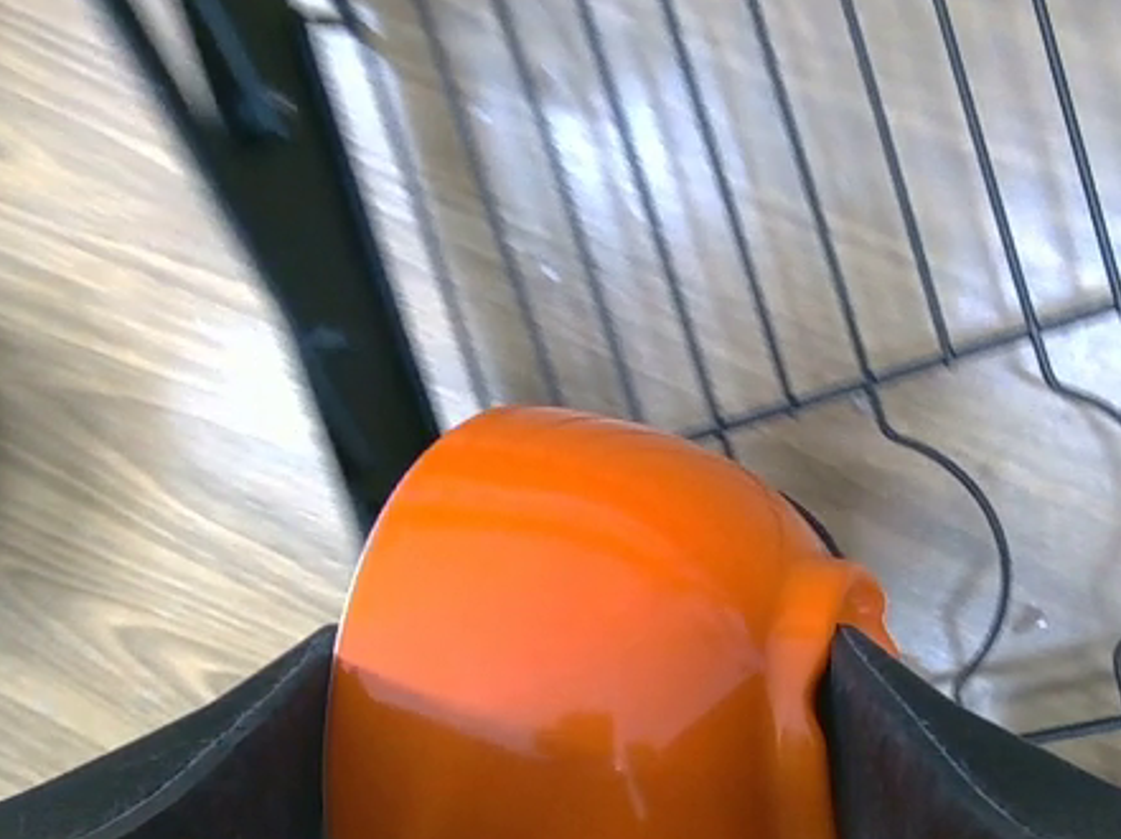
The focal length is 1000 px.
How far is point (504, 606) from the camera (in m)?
0.127
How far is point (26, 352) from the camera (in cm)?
30.6
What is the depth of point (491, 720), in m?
0.122
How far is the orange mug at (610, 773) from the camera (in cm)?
12.8
